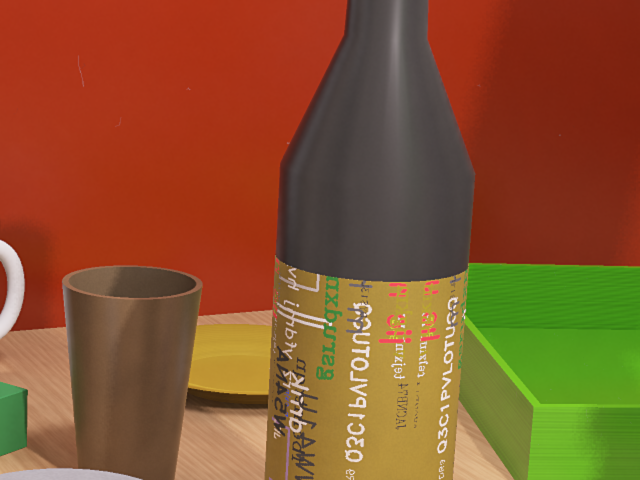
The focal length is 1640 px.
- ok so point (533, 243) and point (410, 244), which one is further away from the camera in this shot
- Point (533, 243).
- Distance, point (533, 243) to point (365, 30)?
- Approx. 64.6 centimeters.
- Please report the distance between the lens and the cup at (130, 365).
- Approx. 76.9 centimeters.
